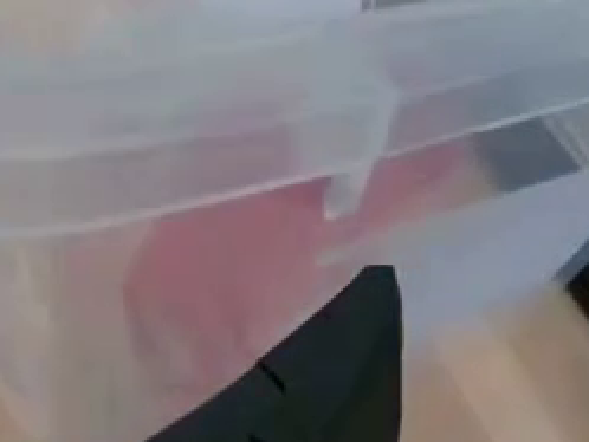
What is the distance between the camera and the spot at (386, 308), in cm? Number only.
8.9

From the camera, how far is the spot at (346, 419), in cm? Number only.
6.8

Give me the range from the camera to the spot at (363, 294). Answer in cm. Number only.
9.3

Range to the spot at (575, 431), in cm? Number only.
21.5

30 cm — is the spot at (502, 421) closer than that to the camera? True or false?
True

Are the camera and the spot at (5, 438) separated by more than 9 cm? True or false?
True

